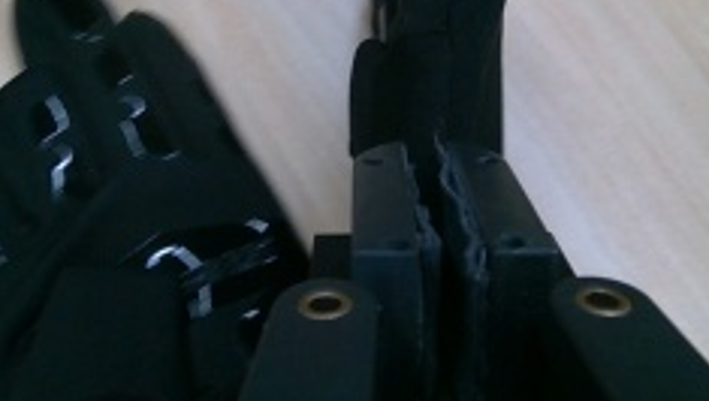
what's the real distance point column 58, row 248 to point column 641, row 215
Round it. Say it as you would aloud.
Seven inches.
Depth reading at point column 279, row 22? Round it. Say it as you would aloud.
Nine inches.
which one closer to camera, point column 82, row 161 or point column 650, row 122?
Point column 82, row 161.
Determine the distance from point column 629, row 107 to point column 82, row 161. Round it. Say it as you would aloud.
Seven inches.
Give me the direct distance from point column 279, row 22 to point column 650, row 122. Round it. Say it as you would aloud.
Five inches.
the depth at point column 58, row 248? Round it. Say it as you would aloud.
Seven inches.
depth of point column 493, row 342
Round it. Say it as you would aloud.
Three inches.
